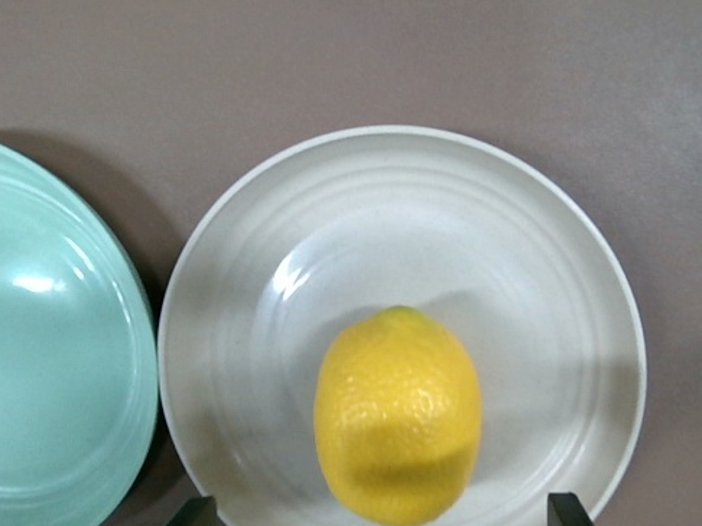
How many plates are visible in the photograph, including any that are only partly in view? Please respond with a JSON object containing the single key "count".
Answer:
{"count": 2}
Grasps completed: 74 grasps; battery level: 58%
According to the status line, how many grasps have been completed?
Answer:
The status line reports that 74 grasps have been completed.
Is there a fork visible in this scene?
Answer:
No, there is no fork visible in this scene.
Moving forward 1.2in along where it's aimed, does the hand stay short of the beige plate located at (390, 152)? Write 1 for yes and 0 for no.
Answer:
1
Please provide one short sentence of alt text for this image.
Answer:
A yellow lemon rests on an off-white plate beside a partly visible turquoise plate.
